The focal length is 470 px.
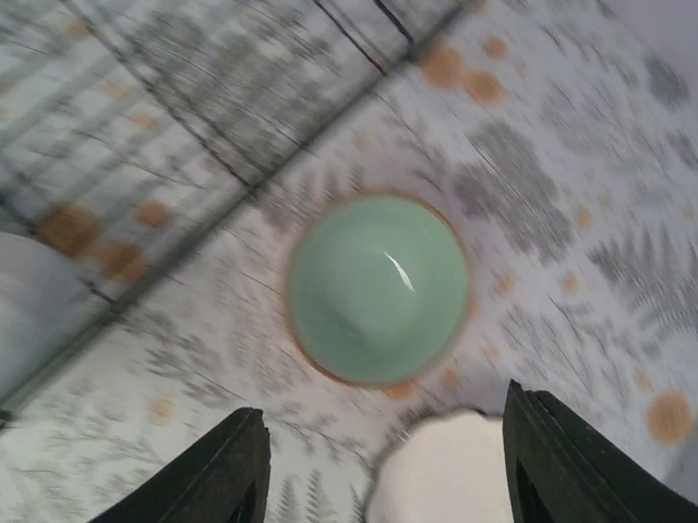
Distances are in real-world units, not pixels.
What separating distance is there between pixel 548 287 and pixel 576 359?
0.066m

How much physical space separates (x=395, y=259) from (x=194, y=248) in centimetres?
14.3

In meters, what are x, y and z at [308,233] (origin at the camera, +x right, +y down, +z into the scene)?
(-0.023, -0.016, 0.274)

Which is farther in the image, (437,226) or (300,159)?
(300,159)

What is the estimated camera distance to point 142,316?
0.330 metres

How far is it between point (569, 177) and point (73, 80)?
1.282 feet

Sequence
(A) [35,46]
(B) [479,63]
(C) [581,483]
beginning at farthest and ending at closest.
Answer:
(B) [479,63] → (A) [35,46] → (C) [581,483]

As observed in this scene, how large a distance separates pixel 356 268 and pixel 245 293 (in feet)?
0.278

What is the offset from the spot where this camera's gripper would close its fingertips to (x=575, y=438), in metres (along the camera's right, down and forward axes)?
(0.026, -0.009, -0.028)

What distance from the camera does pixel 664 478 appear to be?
0.389m

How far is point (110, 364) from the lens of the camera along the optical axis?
324 mm

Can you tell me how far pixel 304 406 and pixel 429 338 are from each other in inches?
4.29

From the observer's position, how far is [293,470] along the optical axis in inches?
13.34

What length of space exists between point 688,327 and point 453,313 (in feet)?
0.868

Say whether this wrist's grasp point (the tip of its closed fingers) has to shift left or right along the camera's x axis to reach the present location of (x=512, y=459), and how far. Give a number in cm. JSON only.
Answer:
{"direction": "right", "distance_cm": 2.4}

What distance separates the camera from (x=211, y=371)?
335 mm

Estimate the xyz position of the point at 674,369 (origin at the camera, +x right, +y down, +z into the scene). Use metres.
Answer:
(0.291, 0.097, 0.399)

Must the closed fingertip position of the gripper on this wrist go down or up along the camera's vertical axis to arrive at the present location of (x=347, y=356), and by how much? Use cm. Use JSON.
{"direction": "down", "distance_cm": 2.6}

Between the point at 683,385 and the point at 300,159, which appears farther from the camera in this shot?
the point at 683,385

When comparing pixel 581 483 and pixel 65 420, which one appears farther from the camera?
pixel 65 420

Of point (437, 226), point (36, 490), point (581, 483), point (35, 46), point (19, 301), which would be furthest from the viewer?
point (35, 46)

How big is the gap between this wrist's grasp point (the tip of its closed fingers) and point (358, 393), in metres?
0.264

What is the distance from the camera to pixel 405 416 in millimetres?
355

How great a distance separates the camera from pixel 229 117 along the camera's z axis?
0.351 m

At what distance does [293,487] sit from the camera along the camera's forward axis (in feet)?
1.109

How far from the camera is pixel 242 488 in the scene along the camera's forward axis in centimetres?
7.7

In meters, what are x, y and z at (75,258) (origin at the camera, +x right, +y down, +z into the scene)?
(-0.185, -0.002, 0.326)
